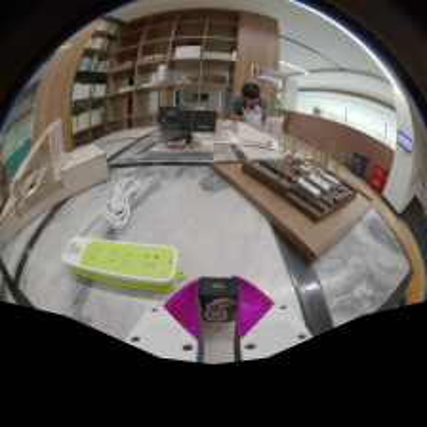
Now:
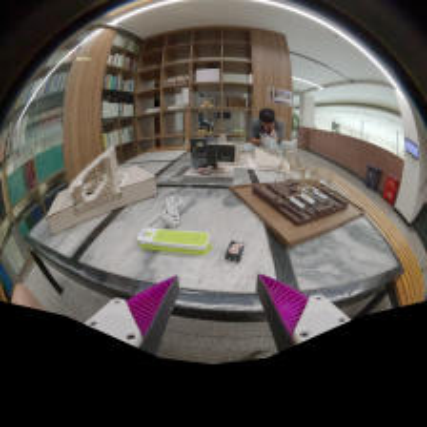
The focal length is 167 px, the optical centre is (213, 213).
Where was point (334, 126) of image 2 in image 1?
[316, 111]
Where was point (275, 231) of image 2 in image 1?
[289, 233]
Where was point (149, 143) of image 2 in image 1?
[121, 124]
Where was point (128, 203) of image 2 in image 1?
[73, 193]
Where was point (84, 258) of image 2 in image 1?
[21, 282]
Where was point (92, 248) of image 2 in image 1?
[27, 267]
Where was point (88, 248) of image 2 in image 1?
[25, 266]
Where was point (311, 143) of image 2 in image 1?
[291, 126]
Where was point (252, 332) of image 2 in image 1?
hidden
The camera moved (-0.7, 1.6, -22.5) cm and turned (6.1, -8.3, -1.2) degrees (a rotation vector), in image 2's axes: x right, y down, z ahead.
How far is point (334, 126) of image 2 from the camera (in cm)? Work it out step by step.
In image 1: (316, 111)
Lens distortion: too large to triangulate
Estimated depth ≈ 483.5 cm
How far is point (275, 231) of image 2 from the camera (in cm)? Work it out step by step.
In image 1: (289, 233)
Lens distortion: too large to triangulate
Estimated depth ≈ 47.9 cm
